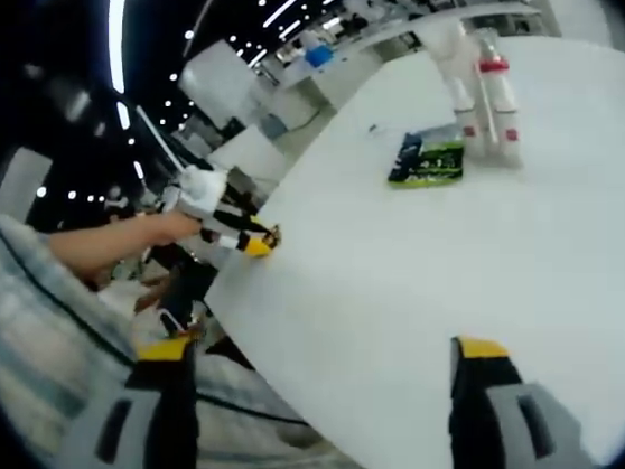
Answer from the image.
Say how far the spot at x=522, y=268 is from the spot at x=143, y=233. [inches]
19.1 inches
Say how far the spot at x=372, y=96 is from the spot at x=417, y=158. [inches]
17.0 inches
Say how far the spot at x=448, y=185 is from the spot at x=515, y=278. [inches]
5.9 inches
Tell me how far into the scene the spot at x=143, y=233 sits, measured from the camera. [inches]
12.0 inches
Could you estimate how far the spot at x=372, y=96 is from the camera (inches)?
24.2 inches
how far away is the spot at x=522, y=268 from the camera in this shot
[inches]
5.7 inches
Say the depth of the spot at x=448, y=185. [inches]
10.1 inches
